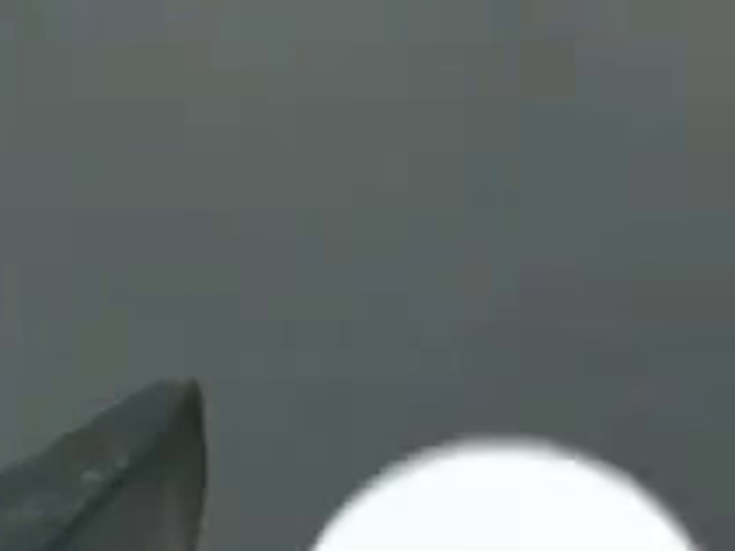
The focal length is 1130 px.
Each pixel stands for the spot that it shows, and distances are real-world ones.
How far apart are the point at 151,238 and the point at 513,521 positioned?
12.4cm

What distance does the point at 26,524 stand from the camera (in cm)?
7.6

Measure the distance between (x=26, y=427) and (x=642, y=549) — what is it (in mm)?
127

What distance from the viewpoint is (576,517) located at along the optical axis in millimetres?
121

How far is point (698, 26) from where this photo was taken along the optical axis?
24.8 centimetres

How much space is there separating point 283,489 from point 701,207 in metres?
0.099

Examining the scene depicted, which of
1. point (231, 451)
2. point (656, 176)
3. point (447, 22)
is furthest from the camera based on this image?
point (447, 22)

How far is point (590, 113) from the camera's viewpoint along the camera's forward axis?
0.775 ft

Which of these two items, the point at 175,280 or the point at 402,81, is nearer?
the point at 175,280

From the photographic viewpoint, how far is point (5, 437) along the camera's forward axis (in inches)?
8.12

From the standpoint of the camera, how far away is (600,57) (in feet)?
0.802

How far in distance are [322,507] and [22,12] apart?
0.465ft

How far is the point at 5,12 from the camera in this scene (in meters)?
0.264

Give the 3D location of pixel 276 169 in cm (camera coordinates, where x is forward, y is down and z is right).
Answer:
(23.4, -2.2, -1.8)

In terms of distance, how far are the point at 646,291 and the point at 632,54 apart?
61 millimetres

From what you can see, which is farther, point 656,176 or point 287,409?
point 656,176

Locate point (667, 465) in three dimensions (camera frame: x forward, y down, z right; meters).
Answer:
(0.194, 0.033, 0.052)

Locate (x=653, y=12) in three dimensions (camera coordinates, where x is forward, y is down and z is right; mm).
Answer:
(250, -60, 65)

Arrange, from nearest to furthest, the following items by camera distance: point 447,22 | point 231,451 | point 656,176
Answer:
point 231,451
point 656,176
point 447,22

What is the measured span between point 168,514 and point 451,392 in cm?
11.9

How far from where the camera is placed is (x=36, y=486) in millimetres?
83

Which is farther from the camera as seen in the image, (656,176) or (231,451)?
(656,176)

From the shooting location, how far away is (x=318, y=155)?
23.5 centimetres
